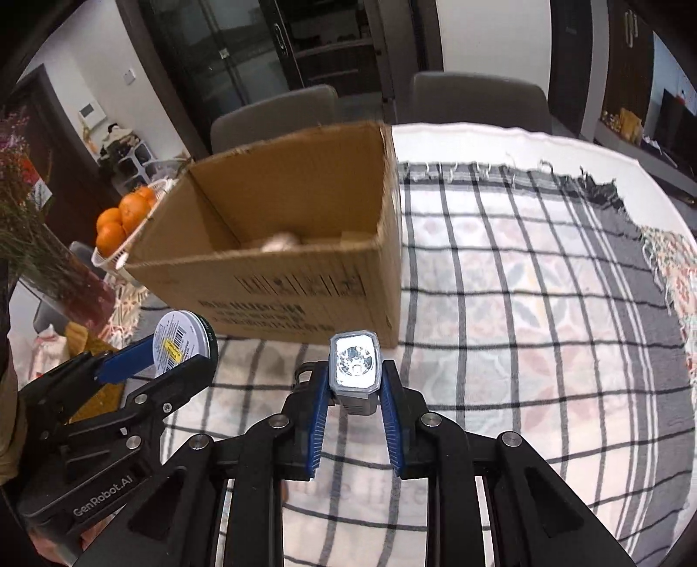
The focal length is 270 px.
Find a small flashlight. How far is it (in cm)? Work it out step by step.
Pixel: (354, 353)
Edge pixels: (329, 373), (380, 373)
Size in pixels = 380 − 329 = 51 px
Real size ≈ 2.1 cm
Depth = focal length × real size ÷ size in pixels = 270 × 2.1 ÷ 51 = 11.1 cm
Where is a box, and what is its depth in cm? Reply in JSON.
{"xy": [325, 186], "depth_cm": 25.9}
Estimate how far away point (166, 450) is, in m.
0.230
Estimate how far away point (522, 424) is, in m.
0.186
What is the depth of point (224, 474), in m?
0.061
